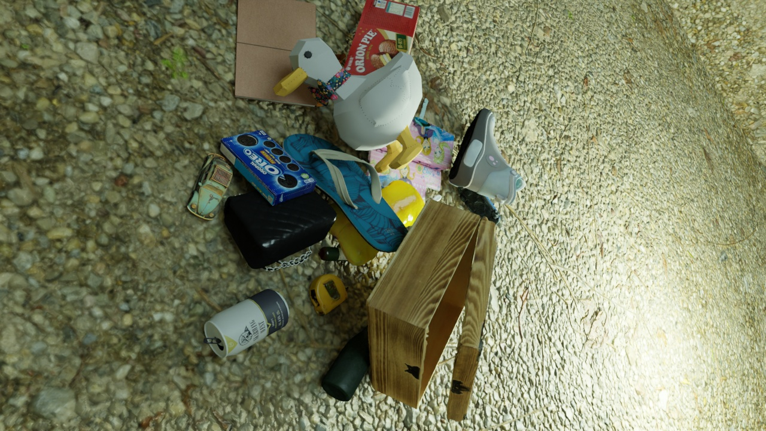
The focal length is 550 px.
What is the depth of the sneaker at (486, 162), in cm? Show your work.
Opposite edges: (488, 109), (457, 187)
Physical span across the line of sight ≈ 18.4 cm
Apparent span = √((488 − 457)² + (187 − 109)²) = 84 px
Depth = focal length × physical span ÷ apparent span = 550 × 18.4 ÷ 84 = 120.5 cm
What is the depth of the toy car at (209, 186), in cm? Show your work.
Opposite edges: (223, 157), (198, 217)
Physical span across the line of sight ≈ 10.0 cm
Apparent span = √((223 − 198)² + (217 − 157)²) = 65 px
Depth = focal length × physical span ÷ apparent span = 550 × 10.0 ÷ 65 = 84.6 cm
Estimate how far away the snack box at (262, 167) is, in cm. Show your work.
Opposite edges: (234, 135), (296, 197)
Physical span across the line of sight ≈ 14.0 cm
Apparent span = √((296 − 234)² + (197 − 135)²) = 88 px
Depth = focal length × physical span ÷ apparent span = 550 × 14.0 ÷ 88 = 87.5 cm
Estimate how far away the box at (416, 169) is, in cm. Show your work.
Opposite edges: (368, 151), (440, 182)
Physical span across the line of sight ≈ 15.9 cm
Apparent span = √((440 − 368)² + (182 − 151)²) = 78 px
Depth = focal length × physical span ÷ apparent span = 550 × 15.9 ÷ 78 = 112.1 cm
